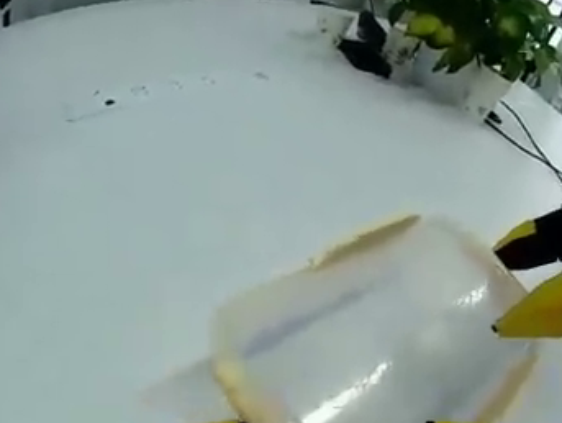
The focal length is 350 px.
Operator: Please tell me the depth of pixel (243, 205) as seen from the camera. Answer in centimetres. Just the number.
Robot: 27.4
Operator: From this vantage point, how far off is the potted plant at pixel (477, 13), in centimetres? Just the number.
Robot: 45.2
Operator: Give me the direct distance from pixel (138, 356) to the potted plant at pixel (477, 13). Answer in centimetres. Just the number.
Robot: 64.7
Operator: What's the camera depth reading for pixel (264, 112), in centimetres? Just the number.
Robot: 38.6
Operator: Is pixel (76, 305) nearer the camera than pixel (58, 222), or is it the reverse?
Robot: pixel (76, 305)
